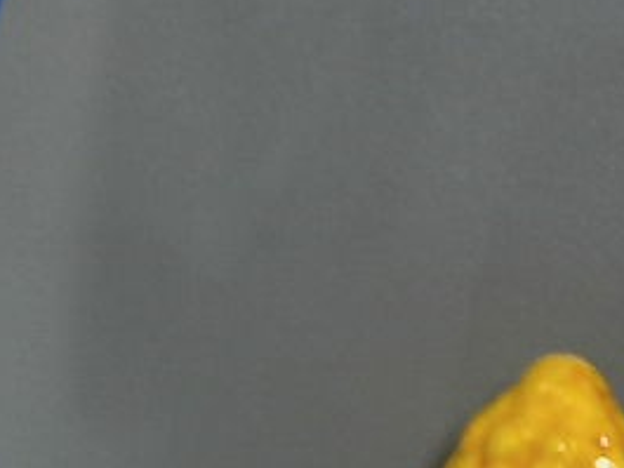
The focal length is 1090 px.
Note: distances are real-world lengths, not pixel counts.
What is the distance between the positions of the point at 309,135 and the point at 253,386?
4.1 centimetres

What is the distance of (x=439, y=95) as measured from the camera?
167mm

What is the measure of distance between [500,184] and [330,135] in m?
0.028

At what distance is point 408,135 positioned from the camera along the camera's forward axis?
0.169 m

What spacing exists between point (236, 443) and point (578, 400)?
58 millimetres

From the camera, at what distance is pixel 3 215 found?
0.590 feet

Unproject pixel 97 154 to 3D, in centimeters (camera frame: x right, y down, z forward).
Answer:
(-3.3, -1.3, 17.6)

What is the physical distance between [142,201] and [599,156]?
0.236ft

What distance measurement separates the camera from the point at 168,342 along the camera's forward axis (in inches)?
7.05

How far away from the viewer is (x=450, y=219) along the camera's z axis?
170mm

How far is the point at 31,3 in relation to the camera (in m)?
0.174

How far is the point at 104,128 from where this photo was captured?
0.576 feet

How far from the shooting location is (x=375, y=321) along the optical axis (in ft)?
0.570

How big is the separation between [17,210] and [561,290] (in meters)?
0.086

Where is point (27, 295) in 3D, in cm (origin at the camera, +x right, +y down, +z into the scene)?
(-4.4, 0.9, 18.1)

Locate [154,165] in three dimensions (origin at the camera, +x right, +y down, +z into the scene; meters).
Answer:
(-0.024, -0.011, 0.175)

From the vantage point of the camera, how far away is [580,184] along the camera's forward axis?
0.166 metres
